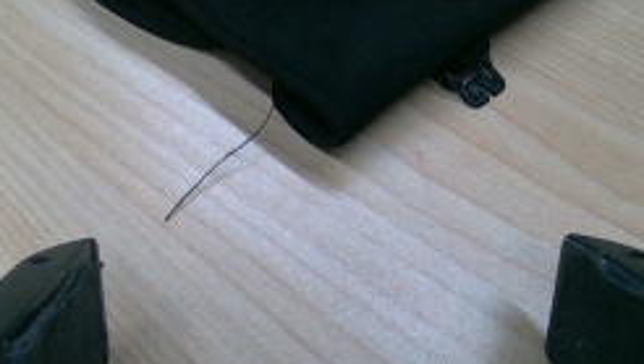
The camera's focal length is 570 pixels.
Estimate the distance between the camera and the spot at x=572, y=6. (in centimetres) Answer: 15.5 cm
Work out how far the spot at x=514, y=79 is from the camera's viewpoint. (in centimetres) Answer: 14.0 cm
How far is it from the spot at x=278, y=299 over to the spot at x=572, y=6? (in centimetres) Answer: 11.0 cm
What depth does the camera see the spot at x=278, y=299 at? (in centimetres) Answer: 10.6 cm
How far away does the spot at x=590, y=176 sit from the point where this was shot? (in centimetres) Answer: 12.6 cm
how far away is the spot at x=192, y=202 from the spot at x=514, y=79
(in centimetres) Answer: 8.1 cm
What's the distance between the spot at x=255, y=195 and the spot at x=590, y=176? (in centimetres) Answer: 7.1 cm
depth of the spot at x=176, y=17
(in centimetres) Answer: 13.7 cm
